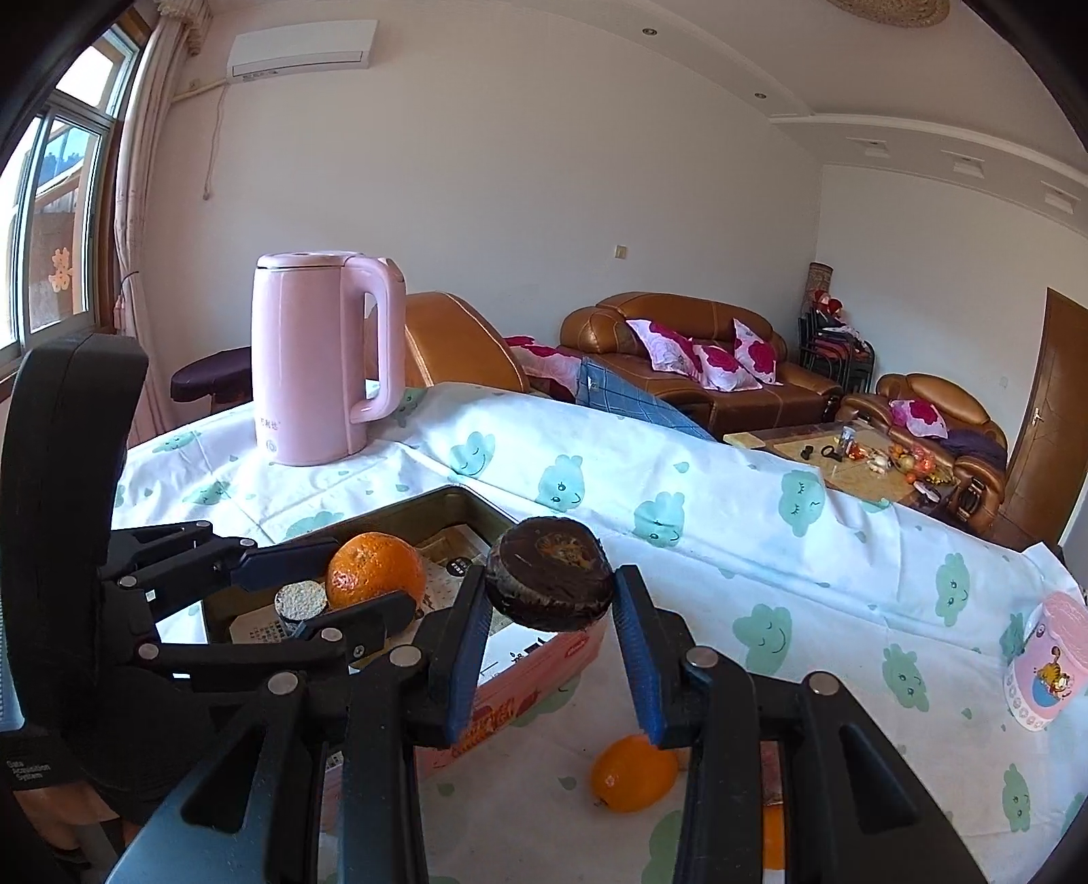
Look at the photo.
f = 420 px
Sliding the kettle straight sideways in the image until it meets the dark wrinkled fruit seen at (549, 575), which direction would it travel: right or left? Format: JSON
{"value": "right"}
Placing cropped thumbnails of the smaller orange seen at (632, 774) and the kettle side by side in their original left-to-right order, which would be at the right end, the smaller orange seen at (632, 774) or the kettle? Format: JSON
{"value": "the smaller orange"}
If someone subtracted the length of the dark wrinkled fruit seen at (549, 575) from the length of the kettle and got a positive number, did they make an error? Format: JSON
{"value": "no"}
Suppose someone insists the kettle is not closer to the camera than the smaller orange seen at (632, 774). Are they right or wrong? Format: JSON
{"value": "right"}
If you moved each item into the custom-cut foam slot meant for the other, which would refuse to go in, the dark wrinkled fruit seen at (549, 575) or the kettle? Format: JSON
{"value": "the kettle"}
